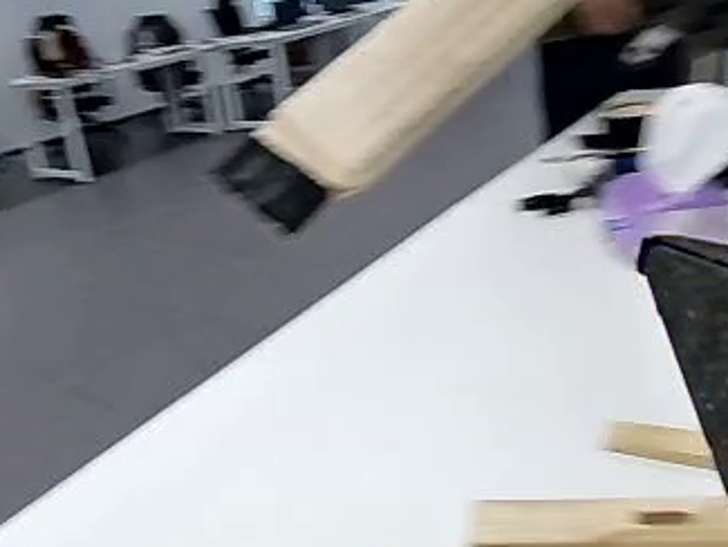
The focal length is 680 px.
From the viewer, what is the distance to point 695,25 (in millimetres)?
258

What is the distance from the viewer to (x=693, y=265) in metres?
0.084

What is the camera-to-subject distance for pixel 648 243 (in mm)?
97

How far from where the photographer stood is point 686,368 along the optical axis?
8.8 centimetres

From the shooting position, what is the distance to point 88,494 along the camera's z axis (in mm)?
568
